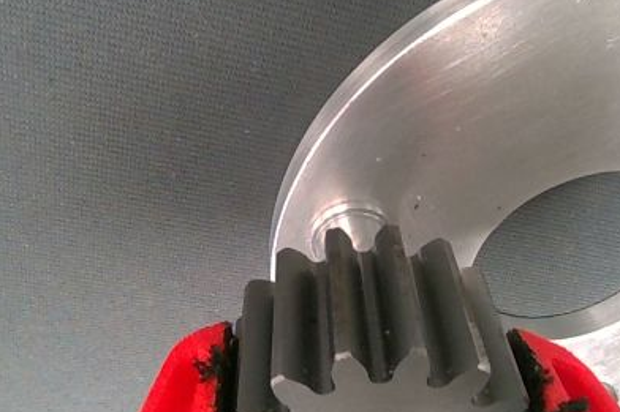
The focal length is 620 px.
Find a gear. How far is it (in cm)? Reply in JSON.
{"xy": [383, 392], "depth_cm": 7.4}
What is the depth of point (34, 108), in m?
0.109
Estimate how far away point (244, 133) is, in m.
0.116
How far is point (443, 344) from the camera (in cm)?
7.8
